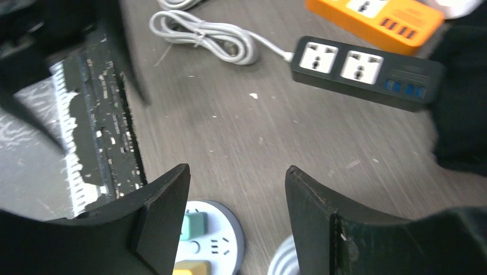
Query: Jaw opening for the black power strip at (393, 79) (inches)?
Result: 2.2 in.
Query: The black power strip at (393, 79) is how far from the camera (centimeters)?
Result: 26.7 cm.
